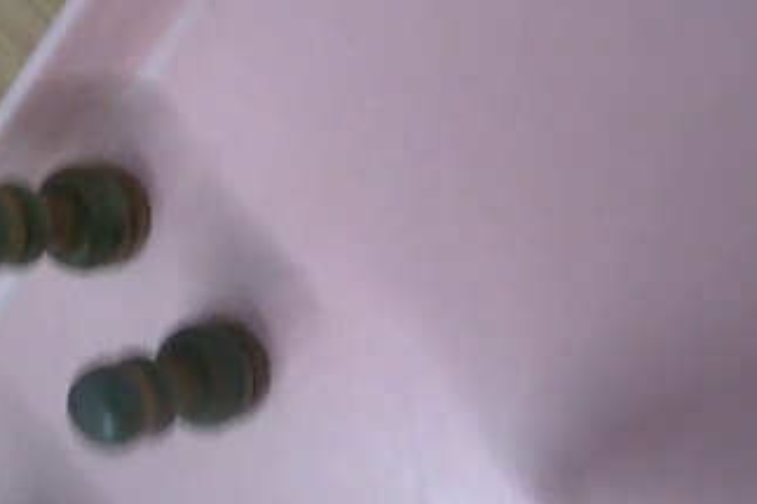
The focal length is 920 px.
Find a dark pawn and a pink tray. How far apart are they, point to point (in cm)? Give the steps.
Dark pawn: at (205, 378), depth ~ 12.0 cm
Pink tray: at (699, 155), depth ~ 10.8 cm
Gap in the image plane ~ 6.7 cm
Depth gap = 12.0 - 10.8 = 1.2 cm
Distance = sqrt(gap in the image plane**2 + depth gap**2) = sqrt(6.7**2 + 1.2**2) = 6.8 cm
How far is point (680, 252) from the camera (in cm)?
11.0
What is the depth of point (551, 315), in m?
0.116
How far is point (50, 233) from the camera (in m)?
0.117
